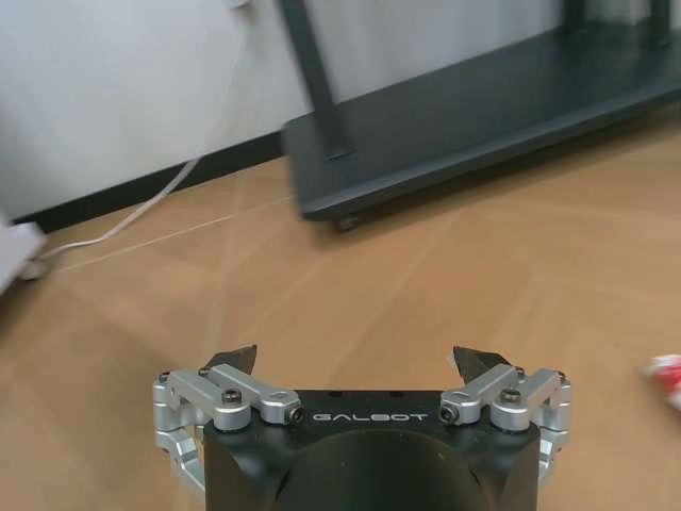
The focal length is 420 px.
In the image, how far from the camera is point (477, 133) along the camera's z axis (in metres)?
0.60

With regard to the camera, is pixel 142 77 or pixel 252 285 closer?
pixel 252 285

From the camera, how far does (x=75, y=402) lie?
1.684ft

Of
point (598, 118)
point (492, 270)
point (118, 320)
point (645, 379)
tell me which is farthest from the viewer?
point (118, 320)

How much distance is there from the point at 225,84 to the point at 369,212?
0.48 metres

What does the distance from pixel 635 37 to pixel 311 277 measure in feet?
2.24

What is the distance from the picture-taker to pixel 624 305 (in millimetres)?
398

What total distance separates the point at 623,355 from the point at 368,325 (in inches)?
9.57

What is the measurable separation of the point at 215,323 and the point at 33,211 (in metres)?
0.76

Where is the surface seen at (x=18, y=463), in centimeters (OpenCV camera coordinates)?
(-35.0, 22.8, 45.9)

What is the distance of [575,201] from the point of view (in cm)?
54.3

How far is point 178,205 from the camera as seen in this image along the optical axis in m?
0.93

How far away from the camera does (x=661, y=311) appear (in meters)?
0.38

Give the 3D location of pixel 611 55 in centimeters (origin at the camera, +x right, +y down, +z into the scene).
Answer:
(45.0, -32.9, 67.3)

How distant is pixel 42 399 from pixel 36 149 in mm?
655

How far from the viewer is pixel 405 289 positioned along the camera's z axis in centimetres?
50.7

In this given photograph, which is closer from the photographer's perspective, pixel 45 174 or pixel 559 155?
pixel 559 155

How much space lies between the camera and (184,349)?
0.54 m

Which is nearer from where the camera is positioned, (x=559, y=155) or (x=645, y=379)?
(x=645, y=379)

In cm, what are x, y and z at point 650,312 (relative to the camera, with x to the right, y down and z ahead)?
(29.3, 5.1, 38.4)

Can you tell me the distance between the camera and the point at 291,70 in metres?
0.89

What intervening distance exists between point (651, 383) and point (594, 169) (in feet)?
1.18

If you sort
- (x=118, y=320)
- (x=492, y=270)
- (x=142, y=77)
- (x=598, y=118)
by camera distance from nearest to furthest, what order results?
(x=492, y=270)
(x=598, y=118)
(x=118, y=320)
(x=142, y=77)
